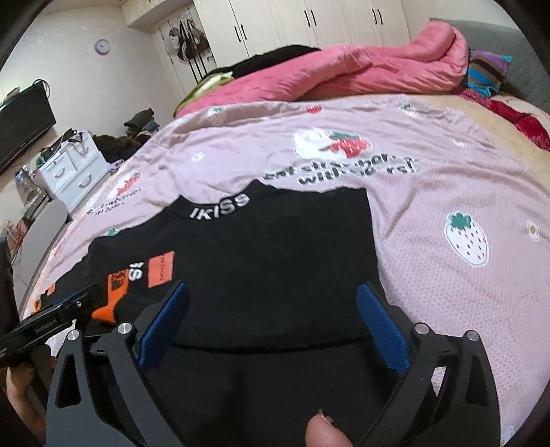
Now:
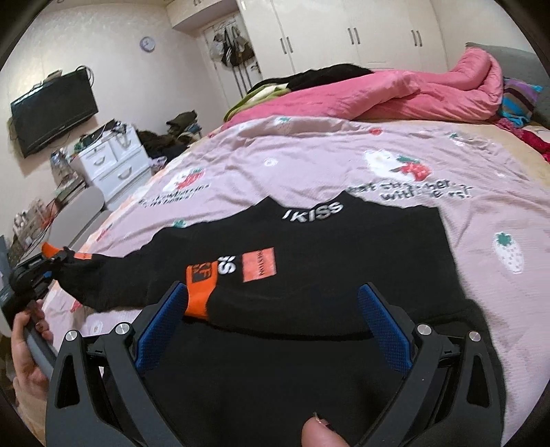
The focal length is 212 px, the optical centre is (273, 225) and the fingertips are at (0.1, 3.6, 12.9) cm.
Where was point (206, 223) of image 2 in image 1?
[129, 229]
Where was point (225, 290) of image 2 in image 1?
[131, 297]
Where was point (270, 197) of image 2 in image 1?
[182, 196]
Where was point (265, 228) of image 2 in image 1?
[173, 229]
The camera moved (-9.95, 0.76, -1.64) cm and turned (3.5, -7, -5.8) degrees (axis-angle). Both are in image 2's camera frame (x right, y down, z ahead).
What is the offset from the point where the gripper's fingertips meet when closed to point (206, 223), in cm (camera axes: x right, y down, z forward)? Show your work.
Match in image 1: (129, 229)
Lens distortion: too large to triangulate
Depth by eye ≈ 35.3 cm
Right of the camera ≈ -11.6 cm
Down from the camera ≈ -0.4 cm
Offset = (right, down, depth) − fingertips = (-11.6, -0.4, 35.3) − (0.1, 3.6, 12.9) = (-11.7, -4.0, 22.4) cm
Is that point where the fingertips would close? no
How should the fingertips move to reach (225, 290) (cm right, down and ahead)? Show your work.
Match in image 1: (131, 297)
Lens distortion: too large to triangulate
Depth by eye ≈ 22.8 cm
Right of the camera ≈ -5.5 cm
Down from the camera ≈ 7.4 cm
Offset = (right, down, depth) − fingertips = (-5.5, 7.4, 22.8) − (0.1, 3.6, 12.9) = (-5.6, 3.8, 9.9) cm
Is that point where the fingertips would close? no
